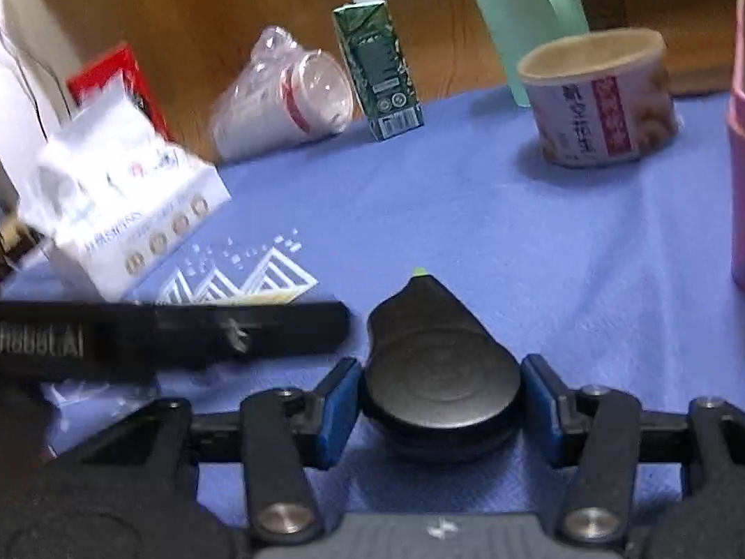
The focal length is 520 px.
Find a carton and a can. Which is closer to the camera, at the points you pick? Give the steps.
Carton: at (377, 63), depth ≈ 42.1 cm
Can: at (598, 98), depth ≈ 24.8 cm
Depths: 24.8 < 42.1
Answer: can
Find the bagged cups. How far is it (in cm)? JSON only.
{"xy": [284, 98], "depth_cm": 49.0}
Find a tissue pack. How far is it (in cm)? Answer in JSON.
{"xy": [124, 196], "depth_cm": 36.8}
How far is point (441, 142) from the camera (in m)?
0.381
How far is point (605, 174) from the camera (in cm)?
26.1
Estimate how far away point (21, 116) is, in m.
0.665
